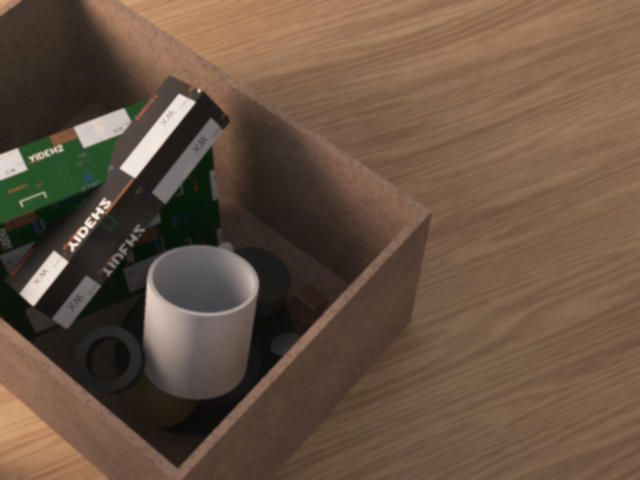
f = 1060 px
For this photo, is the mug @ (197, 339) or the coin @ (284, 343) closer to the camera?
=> The mug
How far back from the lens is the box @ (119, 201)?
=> About 0.743 m
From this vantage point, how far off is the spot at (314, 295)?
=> About 0.864 m
